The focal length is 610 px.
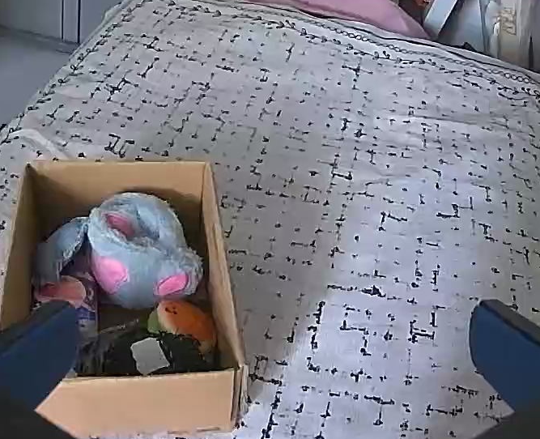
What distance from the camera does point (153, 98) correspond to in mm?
713

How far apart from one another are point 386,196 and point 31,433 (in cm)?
58.4

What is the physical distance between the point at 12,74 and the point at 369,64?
1.117 metres

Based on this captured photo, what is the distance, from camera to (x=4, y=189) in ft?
1.805

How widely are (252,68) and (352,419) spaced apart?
20.09 inches

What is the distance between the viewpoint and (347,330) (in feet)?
1.646

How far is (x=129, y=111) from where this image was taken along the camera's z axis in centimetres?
68.7

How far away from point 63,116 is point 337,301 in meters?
0.371

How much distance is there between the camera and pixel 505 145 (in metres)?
0.744

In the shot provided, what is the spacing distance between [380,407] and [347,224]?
205 mm

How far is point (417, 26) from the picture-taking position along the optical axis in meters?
1.021

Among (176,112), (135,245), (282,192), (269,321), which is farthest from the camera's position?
(176,112)

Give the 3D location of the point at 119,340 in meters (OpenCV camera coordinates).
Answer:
(-0.105, 0.086, 0.410)

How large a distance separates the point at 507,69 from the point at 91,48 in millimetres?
645

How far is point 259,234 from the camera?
1.906ft

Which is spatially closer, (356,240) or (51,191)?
(51,191)

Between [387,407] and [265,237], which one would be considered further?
[265,237]

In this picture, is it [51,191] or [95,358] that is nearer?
[95,358]

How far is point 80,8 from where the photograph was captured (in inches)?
62.12

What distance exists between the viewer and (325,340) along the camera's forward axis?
0.494 m

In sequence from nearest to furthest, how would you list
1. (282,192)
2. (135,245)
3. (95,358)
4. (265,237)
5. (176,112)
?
(95,358) → (135,245) → (265,237) → (282,192) → (176,112)

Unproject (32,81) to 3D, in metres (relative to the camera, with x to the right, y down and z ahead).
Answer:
(-0.648, -0.365, 1.525)

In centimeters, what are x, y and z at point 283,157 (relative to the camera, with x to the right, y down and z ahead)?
(1.5, -6.9, 67.1)
